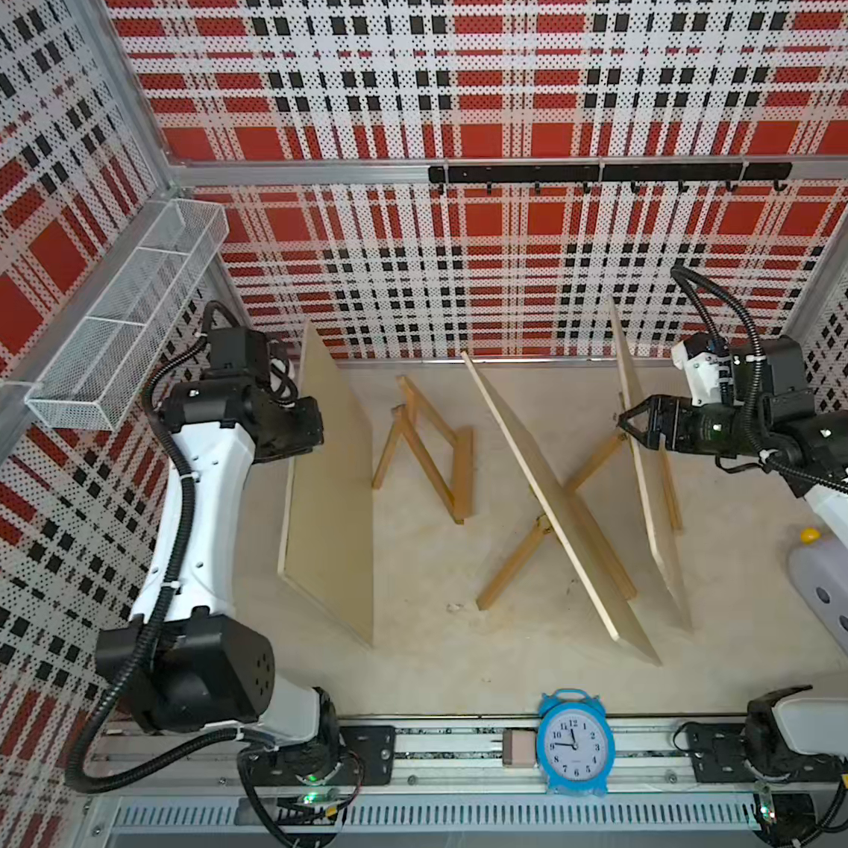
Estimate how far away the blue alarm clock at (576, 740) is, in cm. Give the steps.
Actual size ≈ 10.1 cm
Edge pixels: (538, 740), (614, 740)
Apparent size = 614 - 538 = 76 px
Focal length ≈ 550 px
Distance = focal length * actual size / apparent size = 550 * 10.1 / 76 = 73.1 cm
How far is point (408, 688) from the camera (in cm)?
81.1
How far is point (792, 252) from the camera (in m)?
1.067
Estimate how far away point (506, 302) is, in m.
1.171
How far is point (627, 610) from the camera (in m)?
0.834
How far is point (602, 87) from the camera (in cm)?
83.0
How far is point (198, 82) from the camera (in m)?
0.819
